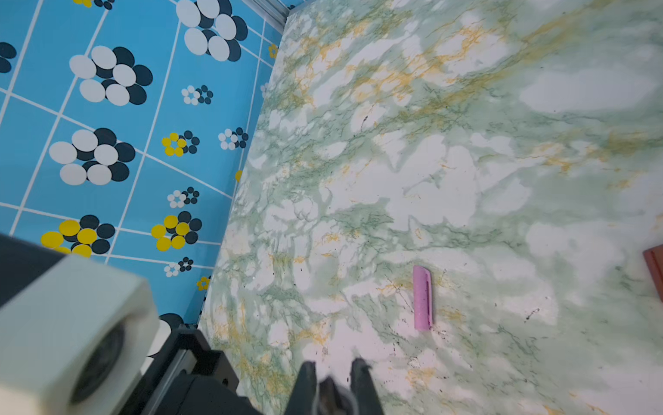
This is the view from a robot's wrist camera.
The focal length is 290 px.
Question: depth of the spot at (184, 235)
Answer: 64.4 cm

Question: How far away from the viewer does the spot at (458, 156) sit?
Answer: 30.0 cm

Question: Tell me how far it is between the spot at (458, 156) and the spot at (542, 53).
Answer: 10.8 cm

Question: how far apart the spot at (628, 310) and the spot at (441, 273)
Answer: 12.7 cm

